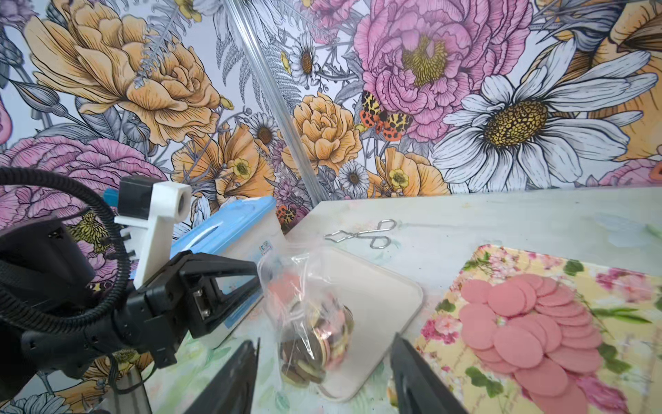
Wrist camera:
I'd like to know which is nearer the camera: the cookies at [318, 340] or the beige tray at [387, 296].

The cookies.

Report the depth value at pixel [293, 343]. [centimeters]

22.1 cm.

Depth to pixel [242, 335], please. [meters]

0.474 m.

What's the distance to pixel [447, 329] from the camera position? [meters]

0.323 m.

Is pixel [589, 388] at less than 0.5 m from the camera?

Yes.

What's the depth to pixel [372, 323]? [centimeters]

37.9 cm.

